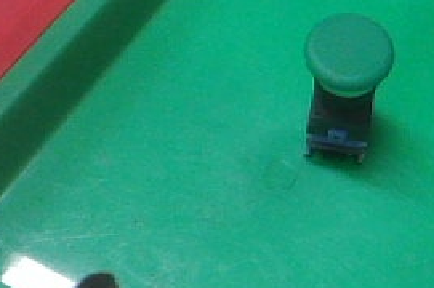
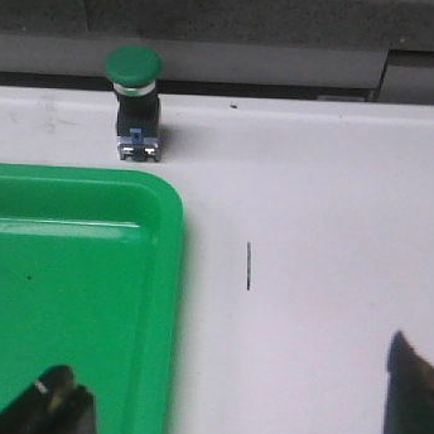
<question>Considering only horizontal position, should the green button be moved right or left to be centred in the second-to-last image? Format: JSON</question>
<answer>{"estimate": "left"}</answer>
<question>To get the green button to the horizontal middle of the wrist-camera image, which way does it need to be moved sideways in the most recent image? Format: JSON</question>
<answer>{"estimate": "right"}</answer>
